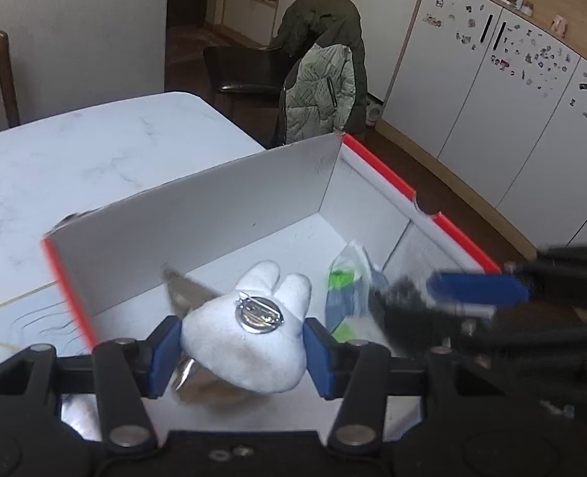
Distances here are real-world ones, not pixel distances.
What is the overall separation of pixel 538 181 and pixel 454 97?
566 mm

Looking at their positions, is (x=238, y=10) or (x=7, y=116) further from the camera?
(x=238, y=10)

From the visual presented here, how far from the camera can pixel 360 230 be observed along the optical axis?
1.278ft

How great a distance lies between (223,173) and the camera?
0.943ft

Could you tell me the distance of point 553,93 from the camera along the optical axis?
4.189ft

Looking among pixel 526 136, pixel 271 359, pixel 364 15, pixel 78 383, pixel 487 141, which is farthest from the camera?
pixel 364 15

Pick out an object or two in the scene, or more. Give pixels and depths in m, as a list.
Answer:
- metal pin (259, 314): 0.143 m

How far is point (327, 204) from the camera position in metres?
0.414

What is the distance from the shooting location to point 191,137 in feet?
1.574

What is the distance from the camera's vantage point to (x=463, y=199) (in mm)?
1840

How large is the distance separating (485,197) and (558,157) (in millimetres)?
458

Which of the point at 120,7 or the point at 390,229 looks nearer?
the point at 390,229

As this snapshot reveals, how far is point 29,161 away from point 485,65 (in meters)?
1.769

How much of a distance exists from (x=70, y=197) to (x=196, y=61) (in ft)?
7.562

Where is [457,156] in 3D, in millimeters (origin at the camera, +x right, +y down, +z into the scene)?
(838, -408, 1783)

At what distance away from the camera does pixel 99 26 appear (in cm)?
95.2

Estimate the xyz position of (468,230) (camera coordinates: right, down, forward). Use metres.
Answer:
(0.840, -0.039, 1.699)

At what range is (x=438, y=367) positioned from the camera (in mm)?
89
